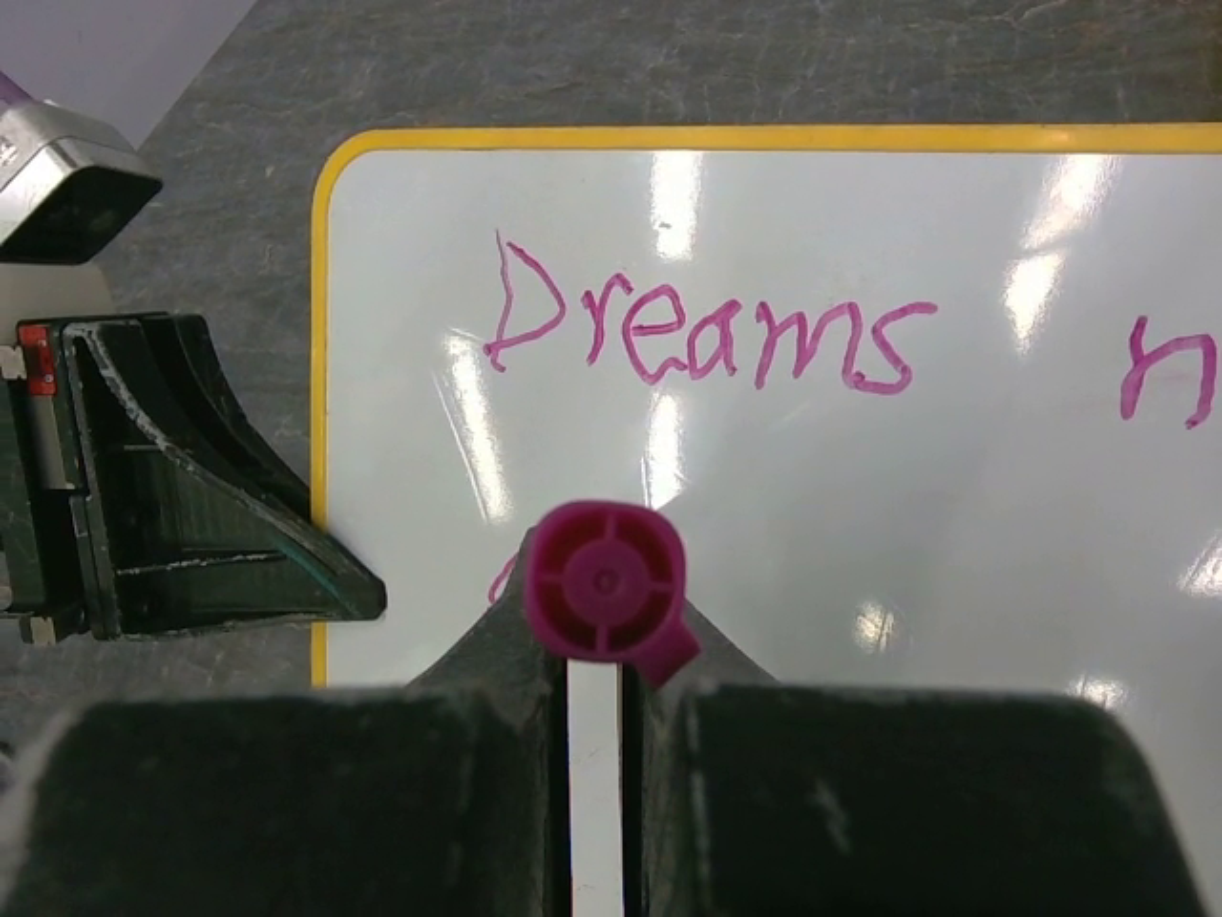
the pink marker at pixel (608, 564) aperture needed (centimetres): 1.4
range the pink marker at pixel (608, 564) to the board at pixel (902, 363) (centimetres): 13.5
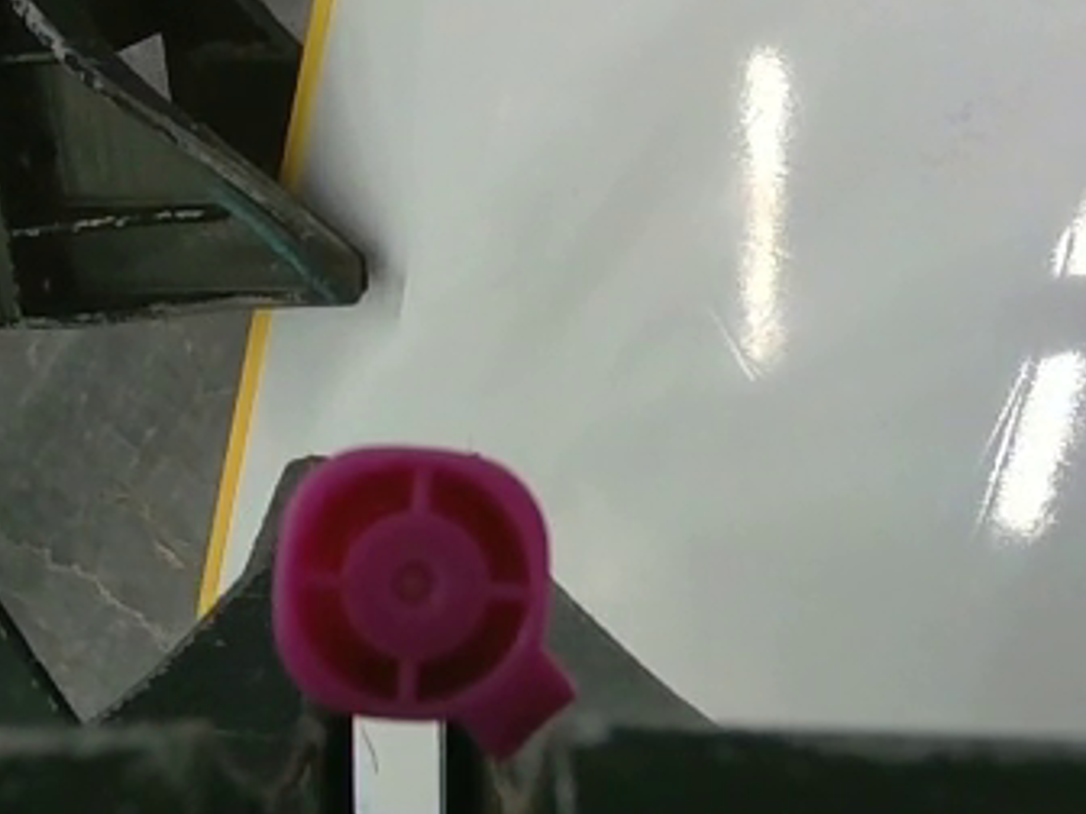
the pink cap aperture needed (centimetres): 1.5
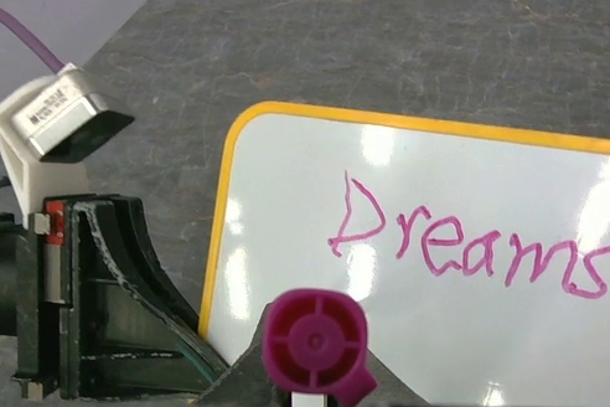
the magenta marker aperture needed (centimetres): 1.4
